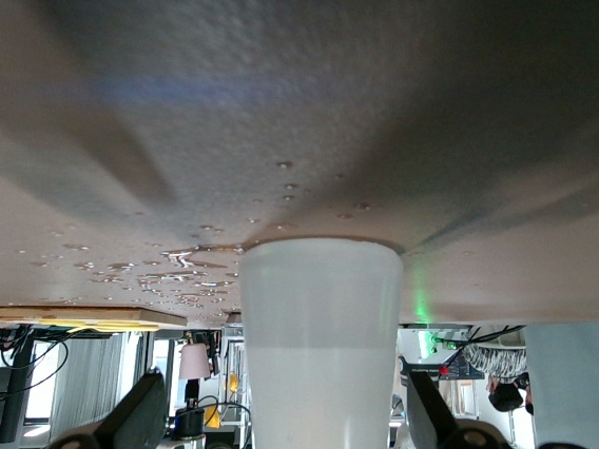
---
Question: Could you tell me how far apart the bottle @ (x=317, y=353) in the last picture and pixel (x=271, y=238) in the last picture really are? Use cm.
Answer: 4.5

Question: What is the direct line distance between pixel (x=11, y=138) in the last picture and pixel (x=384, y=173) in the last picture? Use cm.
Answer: 7.5

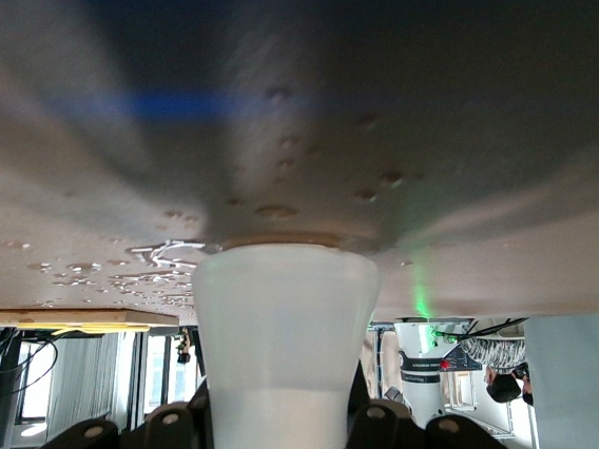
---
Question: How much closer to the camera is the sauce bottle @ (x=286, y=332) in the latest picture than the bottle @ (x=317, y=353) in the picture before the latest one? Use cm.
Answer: 2.8

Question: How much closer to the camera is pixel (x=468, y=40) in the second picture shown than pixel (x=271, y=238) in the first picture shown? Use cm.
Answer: 11.3

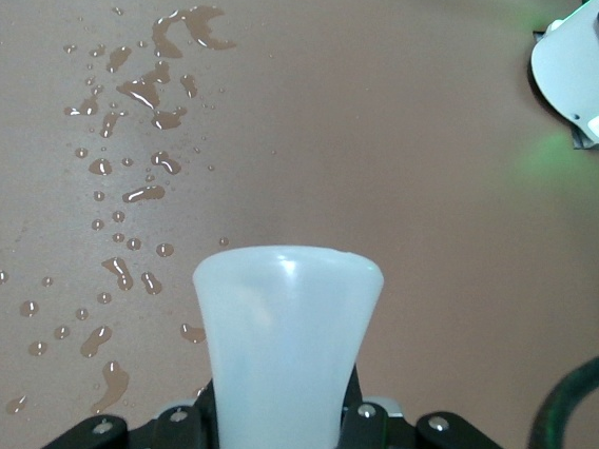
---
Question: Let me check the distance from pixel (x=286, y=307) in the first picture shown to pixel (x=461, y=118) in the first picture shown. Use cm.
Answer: 10.2

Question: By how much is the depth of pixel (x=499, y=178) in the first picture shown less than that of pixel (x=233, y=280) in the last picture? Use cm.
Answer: 3.3

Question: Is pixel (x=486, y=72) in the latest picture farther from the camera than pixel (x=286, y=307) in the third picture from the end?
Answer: Yes

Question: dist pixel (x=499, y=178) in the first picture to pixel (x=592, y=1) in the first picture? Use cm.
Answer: 5.2

